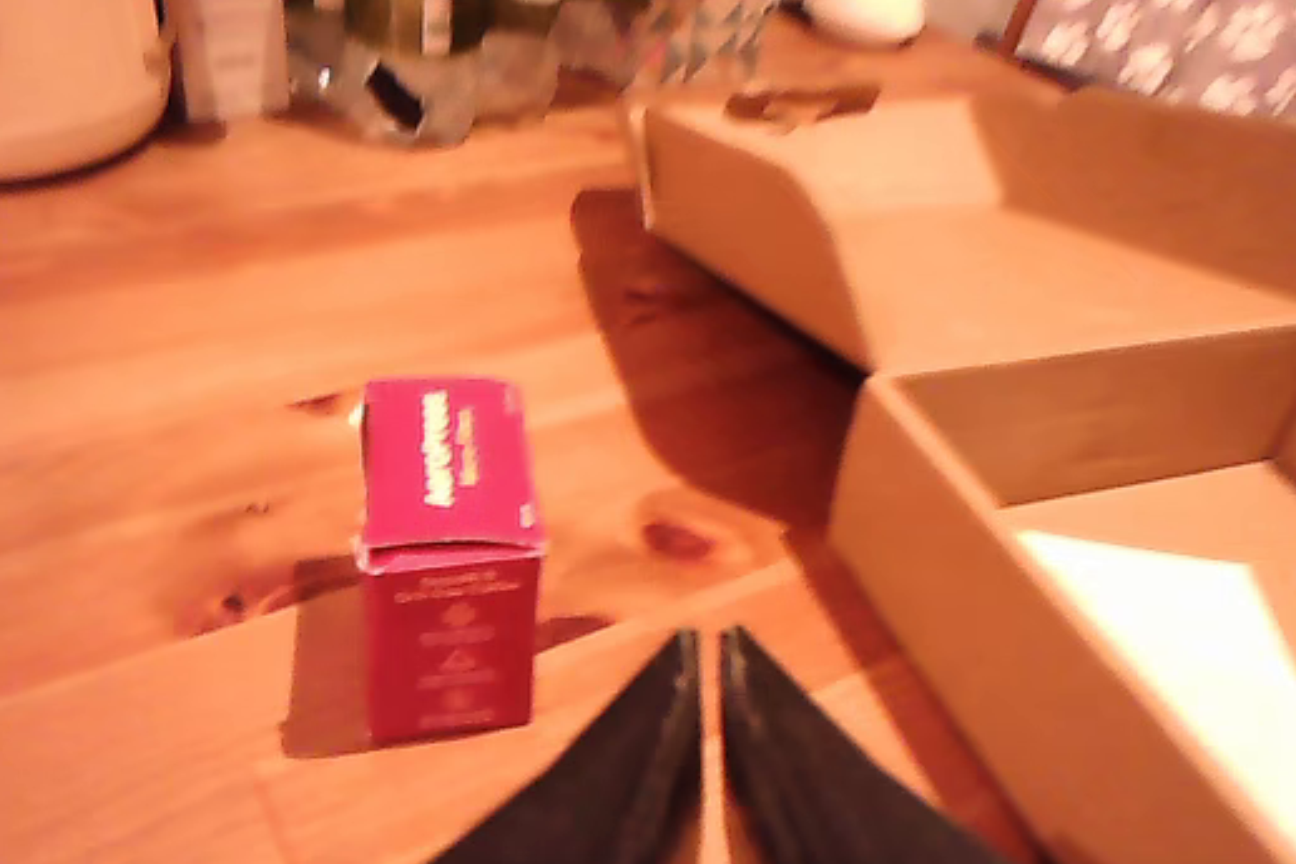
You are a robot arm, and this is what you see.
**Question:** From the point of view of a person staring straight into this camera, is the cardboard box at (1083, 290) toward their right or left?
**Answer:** left

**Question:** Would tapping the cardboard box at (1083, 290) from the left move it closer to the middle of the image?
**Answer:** no

